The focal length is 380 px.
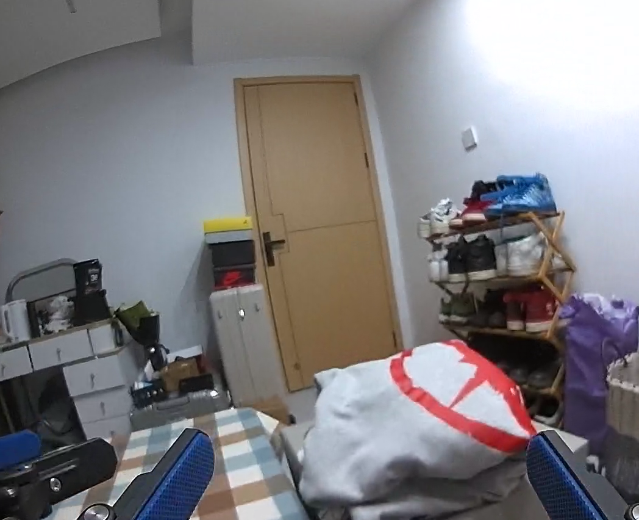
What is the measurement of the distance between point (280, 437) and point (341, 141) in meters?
2.117

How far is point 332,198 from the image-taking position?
7.793 ft

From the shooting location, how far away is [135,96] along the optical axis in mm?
2053

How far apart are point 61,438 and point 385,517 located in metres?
1.914

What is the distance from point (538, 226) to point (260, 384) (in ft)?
4.441

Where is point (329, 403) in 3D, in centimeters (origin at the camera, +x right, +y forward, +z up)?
(0.9, 41.7, -16.5)

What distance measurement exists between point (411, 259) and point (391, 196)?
44.7 cm

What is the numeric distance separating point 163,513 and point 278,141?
2.384 metres

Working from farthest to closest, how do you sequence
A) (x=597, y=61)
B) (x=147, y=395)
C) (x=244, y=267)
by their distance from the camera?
(x=244, y=267) > (x=147, y=395) > (x=597, y=61)

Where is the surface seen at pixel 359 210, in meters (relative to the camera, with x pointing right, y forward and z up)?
(0.251, 2.422, 0.322)

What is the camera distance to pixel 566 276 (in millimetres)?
1080

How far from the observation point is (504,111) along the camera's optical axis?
4.525ft

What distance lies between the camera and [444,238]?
4.892ft

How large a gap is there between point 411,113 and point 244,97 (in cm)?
105.1

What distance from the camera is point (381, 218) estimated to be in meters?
2.466

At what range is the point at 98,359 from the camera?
1510 millimetres

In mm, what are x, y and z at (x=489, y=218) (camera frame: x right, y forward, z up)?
(570, 1194, 157)

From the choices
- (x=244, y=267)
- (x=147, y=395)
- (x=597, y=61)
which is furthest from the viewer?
(x=244, y=267)

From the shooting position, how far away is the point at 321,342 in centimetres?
226.5

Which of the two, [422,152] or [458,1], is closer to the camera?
[458,1]

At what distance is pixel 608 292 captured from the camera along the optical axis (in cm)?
99.5

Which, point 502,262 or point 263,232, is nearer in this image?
point 502,262
